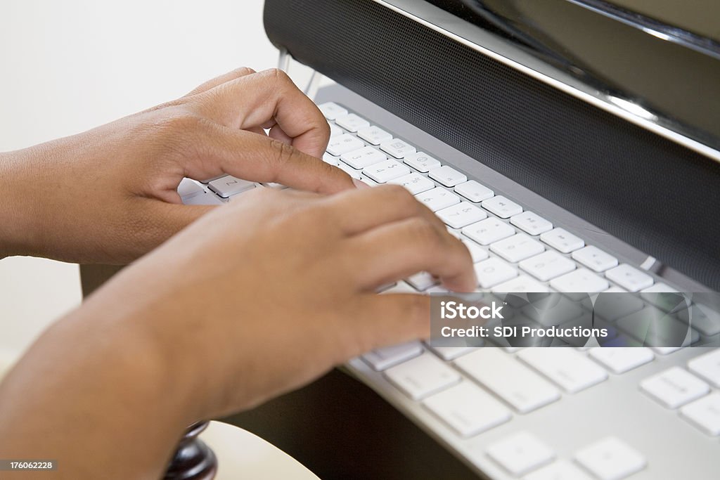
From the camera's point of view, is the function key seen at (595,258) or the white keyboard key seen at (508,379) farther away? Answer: the function key
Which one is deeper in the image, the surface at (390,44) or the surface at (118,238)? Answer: the surface at (390,44)
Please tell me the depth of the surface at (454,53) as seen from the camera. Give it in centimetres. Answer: 45.7 centimetres
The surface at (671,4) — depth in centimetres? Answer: 38.8 centimetres
